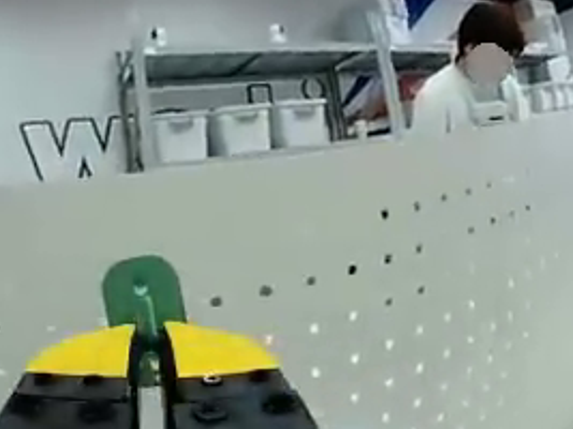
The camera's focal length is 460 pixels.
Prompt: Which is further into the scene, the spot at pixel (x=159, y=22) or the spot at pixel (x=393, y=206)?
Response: the spot at pixel (x=159, y=22)

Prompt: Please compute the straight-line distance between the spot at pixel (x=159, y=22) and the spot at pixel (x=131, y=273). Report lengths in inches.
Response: 112.6 in

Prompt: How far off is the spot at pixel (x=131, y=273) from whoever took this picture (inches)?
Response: 5.5 in

